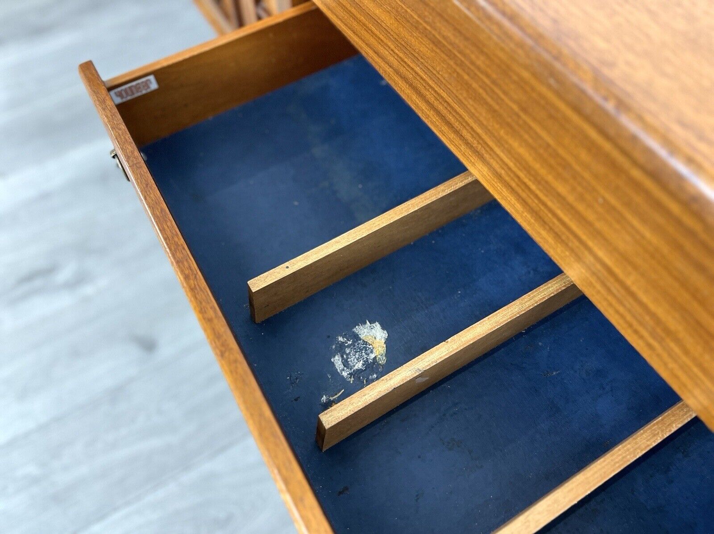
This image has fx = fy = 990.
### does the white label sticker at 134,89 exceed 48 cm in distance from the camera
Yes.

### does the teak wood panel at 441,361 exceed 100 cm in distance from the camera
No.

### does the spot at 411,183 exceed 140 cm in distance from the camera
No.

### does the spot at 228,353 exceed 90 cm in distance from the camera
No.

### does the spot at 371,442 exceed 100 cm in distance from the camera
No.

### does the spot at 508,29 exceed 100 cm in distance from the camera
No.

